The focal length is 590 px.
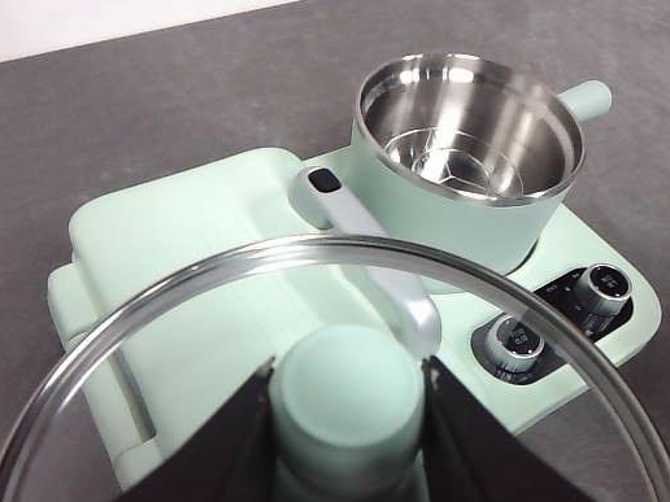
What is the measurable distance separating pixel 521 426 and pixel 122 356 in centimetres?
23.1

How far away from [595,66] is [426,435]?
740mm

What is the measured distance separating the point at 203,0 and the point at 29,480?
0.654 meters

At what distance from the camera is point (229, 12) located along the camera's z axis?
713mm

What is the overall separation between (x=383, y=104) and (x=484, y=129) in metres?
0.087

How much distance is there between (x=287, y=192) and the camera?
40.3 centimetres

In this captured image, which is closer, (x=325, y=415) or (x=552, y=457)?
(x=325, y=415)

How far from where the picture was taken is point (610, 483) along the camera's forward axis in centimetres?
38.9

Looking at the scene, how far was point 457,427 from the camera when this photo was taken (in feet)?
0.300

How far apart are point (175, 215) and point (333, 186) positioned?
0.105 metres

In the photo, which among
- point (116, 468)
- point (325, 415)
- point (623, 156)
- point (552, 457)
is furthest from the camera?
point (623, 156)

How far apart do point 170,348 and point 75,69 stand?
1.365 ft

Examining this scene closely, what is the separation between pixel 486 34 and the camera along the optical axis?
749 mm

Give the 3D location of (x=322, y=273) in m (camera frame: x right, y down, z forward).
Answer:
(-0.008, 0.013, 0.360)

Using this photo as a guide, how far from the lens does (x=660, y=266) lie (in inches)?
20.55

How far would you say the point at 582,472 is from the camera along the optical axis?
0.392m

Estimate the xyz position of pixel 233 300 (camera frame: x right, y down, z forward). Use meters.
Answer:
(-0.059, 0.029, 0.343)

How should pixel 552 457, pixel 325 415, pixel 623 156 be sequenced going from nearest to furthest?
pixel 325 415, pixel 552 457, pixel 623 156

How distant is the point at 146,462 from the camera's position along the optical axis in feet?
0.952

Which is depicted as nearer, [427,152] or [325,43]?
[427,152]

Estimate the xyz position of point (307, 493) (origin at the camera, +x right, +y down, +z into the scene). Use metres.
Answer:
(-0.005, 0.045, 0.110)

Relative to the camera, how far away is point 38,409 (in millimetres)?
144
